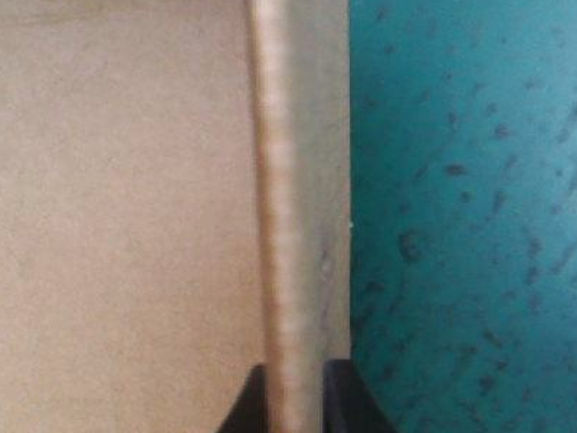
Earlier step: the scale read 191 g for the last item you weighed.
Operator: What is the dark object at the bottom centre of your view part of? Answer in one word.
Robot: Gripper
Operator: What's the distance to the point at (517, 30) from the camera position? No need to be exact.
Robot: Approx. 20 cm.
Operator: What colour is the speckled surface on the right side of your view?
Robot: Teal with dark specks
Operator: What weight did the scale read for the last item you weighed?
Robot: 191 g
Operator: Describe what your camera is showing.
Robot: A close-up of the edge of a brown cardboard box on a speckled teal surface, with the dark tips of a gripper at the bottom.
